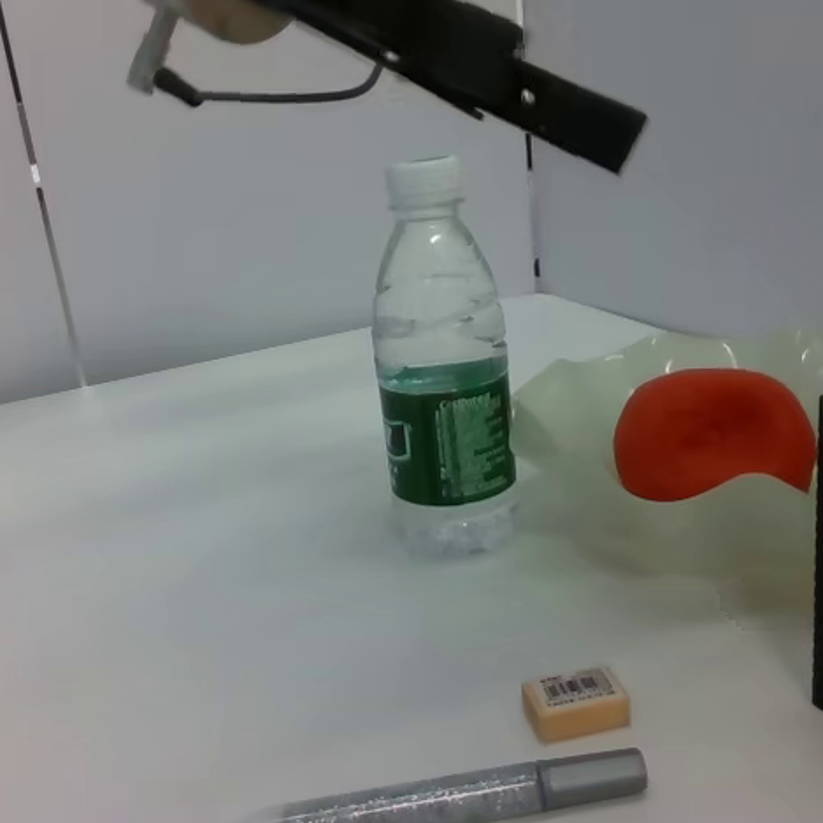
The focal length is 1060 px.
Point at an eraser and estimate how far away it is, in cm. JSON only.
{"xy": [574, 704], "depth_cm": 35.7}
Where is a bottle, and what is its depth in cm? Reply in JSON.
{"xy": [437, 313], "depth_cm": 45.2}
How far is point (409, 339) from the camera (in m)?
0.46
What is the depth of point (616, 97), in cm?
80.2
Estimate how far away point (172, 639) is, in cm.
45.0
